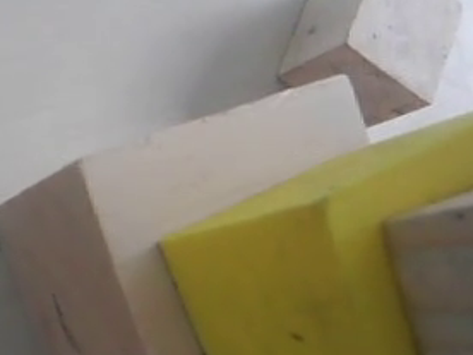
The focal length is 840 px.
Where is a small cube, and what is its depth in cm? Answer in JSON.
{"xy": [377, 24], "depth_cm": 27.3}
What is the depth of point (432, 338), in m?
0.135
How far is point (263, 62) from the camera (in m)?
0.302
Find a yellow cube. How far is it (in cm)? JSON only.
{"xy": [285, 278], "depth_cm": 15.3}
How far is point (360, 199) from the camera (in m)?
0.139
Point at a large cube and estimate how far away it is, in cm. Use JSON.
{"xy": [79, 235], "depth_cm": 19.7}
